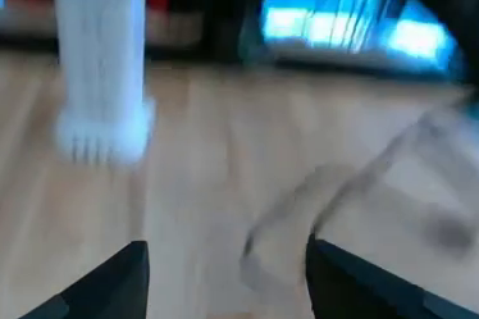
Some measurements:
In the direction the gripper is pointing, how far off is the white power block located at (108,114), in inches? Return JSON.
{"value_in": 10.7}
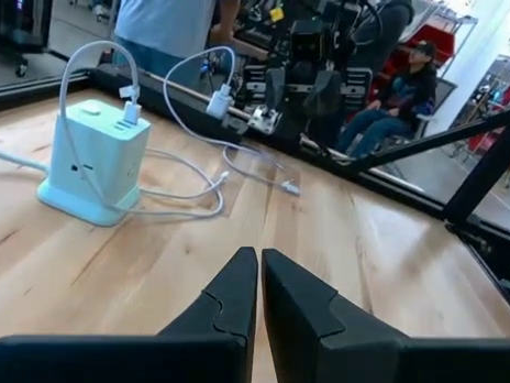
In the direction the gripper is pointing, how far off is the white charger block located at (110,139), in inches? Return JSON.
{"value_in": 7.9}
